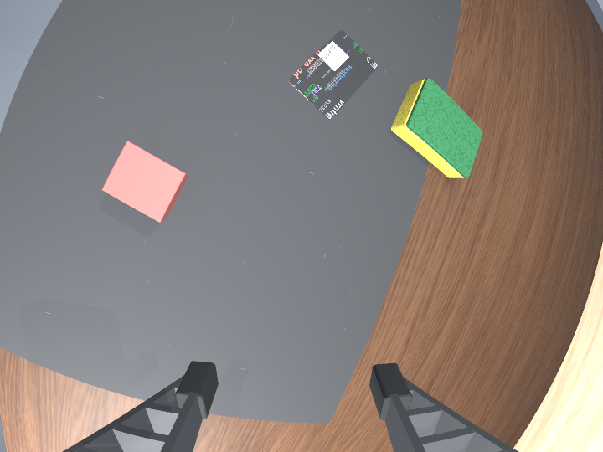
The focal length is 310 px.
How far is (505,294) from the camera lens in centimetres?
40.0

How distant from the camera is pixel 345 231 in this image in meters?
0.289

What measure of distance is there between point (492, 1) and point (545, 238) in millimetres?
421

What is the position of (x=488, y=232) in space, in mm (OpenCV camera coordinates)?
(256, 9, 364)

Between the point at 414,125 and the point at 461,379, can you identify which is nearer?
the point at 414,125

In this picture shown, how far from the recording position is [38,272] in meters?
0.199

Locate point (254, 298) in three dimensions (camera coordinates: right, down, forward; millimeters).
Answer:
(-43, 65, 268)

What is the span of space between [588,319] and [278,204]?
0.922 meters

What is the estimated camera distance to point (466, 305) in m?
0.367

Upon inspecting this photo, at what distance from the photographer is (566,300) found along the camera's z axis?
51.3 centimetres

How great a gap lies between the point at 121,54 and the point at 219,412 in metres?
0.355

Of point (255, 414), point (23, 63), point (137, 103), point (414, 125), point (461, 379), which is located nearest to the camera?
point (137, 103)

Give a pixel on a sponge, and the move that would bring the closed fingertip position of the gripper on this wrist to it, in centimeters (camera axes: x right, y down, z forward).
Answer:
(438,129), offset (14.0, -15.8, 16.2)

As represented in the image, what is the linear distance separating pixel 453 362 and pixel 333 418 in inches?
7.67

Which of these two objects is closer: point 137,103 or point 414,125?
point 137,103

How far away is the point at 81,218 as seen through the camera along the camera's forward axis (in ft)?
0.689

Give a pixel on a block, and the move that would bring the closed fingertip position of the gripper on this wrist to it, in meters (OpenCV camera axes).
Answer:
[145, 182], offset (-0.099, -0.090, 0.068)

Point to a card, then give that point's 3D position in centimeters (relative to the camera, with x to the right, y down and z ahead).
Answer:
(333, 74), at (3.1, -14.4, 26.5)

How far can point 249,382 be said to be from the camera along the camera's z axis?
277 mm

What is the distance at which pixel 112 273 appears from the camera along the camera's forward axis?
0.736 feet
